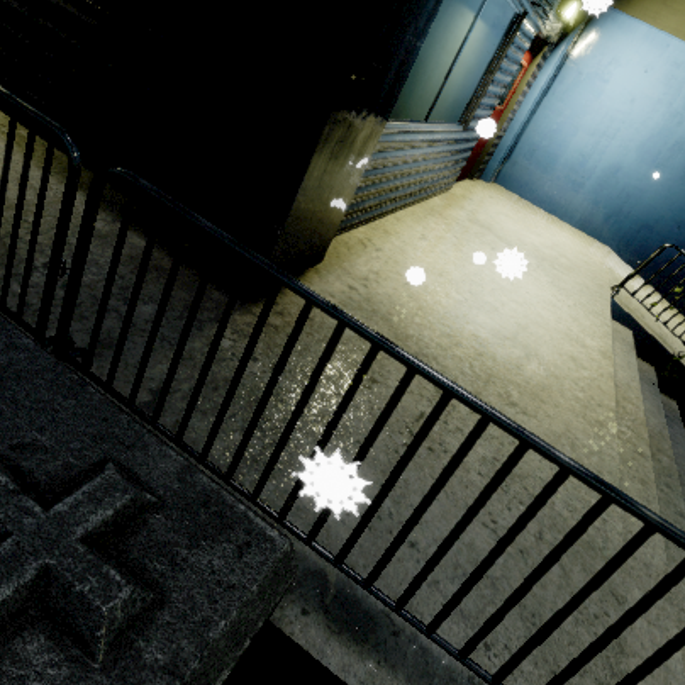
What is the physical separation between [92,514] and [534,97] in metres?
10.0

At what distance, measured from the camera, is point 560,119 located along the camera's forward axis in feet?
31.3

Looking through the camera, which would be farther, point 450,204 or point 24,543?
point 450,204

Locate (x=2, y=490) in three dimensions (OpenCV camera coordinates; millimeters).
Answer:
(-782, 333, 1342)

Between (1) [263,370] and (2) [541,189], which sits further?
(2) [541,189]

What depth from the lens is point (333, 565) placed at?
1.93 metres

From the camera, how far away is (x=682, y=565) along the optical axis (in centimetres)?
141

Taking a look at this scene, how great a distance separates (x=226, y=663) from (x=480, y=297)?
4.16 meters

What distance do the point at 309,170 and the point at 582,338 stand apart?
3580 mm

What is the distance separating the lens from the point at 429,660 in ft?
6.57

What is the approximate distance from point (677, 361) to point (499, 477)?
267 inches

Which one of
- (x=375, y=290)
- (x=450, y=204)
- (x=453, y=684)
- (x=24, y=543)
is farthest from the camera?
(x=450, y=204)

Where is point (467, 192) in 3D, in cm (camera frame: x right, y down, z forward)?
(207, -249, 858)

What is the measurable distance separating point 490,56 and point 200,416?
580 cm

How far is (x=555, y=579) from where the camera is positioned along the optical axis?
2.55 metres

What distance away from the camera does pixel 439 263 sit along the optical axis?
5.30 meters

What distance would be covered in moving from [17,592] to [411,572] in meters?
1.47

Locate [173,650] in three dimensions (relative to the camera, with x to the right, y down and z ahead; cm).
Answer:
(-36, 66, 128)

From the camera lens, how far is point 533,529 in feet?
9.05

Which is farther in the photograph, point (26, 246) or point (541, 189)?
point (541, 189)

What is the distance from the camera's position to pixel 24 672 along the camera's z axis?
45.3 inches

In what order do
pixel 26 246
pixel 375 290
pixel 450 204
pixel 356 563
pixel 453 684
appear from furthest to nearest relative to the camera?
pixel 450 204 → pixel 375 290 → pixel 26 246 → pixel 356 563 → pixel 453 684

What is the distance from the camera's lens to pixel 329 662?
6.10 feet
